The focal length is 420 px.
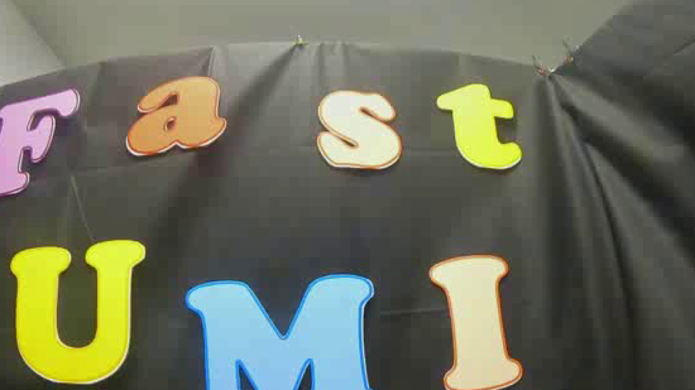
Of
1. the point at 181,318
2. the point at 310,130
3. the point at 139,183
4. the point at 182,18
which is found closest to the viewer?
the point at 181,318

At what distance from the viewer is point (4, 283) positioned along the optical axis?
2.076 feet

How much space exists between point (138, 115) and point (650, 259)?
116.2 cm

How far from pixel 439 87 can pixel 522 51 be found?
1.440m

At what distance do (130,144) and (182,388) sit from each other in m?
0.600

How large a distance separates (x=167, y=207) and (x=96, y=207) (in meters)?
0.167

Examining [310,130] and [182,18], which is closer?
[310,130]

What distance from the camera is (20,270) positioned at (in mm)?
648

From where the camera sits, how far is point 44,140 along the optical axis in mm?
801

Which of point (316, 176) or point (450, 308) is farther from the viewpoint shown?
point (316, 176)

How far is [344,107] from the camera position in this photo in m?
0.924

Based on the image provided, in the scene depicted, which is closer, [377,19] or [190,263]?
[190,263]

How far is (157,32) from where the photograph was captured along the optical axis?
1.883 metres

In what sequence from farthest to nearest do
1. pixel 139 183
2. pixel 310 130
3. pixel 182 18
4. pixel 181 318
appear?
pixel 182 18, pixel 310 130, pixel 139 183, pixel 181 318

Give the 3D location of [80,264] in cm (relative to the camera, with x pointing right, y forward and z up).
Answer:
(-53.9, 68.0, -12.4)

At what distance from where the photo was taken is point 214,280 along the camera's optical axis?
717 mm

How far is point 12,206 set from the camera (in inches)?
28.02

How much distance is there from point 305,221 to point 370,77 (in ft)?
1.542

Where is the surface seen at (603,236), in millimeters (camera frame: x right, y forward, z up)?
(562, 764, -66)

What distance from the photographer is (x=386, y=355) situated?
0.693 meters

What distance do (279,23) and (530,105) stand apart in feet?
4.760

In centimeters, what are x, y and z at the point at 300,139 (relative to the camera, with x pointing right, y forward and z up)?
(-10.0, 87.2, 14.0)

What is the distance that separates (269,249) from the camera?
0.757 m
